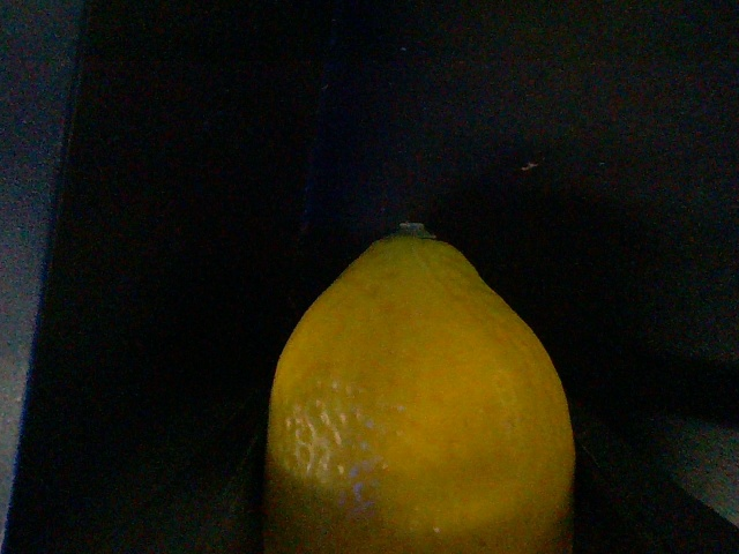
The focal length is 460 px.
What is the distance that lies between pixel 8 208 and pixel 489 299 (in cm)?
7.5

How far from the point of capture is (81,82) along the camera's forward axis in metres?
0.065

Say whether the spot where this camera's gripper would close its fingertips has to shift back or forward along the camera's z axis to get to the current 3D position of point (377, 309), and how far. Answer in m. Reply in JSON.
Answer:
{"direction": "back", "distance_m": 0.030}

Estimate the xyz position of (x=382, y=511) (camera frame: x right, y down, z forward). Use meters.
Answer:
(0.002, 0.031, 0.061)

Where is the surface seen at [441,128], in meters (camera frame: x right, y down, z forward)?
(0.019, -0.041, 0.121)

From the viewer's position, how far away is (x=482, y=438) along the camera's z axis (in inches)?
2.45

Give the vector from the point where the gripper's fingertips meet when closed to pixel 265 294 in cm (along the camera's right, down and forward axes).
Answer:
(-3.5, -1.9, 1.8)

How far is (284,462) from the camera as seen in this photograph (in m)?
0.069

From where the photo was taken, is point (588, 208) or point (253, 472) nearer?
point (253, 472)

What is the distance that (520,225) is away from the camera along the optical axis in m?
0.113

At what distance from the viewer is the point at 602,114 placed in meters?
0.109

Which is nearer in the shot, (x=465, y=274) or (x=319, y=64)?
(x=465, y=274)

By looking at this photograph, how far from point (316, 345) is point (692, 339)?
0.085 m

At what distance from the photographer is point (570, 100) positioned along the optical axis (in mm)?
111

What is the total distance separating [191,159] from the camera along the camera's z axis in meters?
0.087

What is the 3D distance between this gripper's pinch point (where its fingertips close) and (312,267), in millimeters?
46

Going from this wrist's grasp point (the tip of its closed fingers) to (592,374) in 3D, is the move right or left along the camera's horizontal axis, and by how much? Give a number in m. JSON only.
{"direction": "right", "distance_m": 0.044}

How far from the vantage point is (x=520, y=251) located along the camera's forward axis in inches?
4.45

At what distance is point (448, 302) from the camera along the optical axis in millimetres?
71

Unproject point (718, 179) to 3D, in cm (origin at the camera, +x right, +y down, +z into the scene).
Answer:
(7.7, -2.3, 10.1)

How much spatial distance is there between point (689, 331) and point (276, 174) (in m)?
0.103

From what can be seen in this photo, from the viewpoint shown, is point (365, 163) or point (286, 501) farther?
point (365, 163)

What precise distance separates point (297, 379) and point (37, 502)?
0.045 metres

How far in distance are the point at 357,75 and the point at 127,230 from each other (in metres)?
0.081
